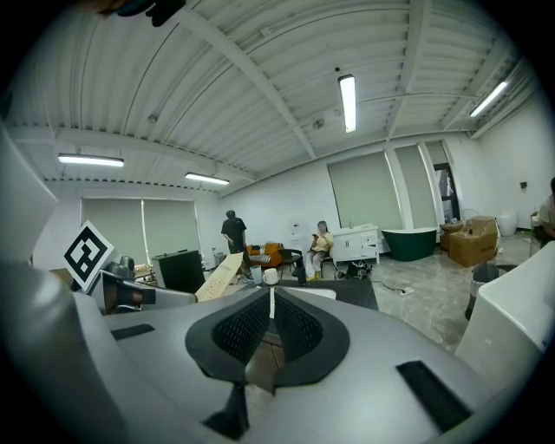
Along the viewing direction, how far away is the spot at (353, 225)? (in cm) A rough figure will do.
about 282 centimeters

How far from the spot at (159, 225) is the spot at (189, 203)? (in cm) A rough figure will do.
about 118 centimeters

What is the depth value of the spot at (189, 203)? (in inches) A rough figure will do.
about 151 inches

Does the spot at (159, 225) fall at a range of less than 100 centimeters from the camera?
no

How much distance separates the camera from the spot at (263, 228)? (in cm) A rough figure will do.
about 380 centimeters

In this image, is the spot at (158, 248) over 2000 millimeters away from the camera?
yes

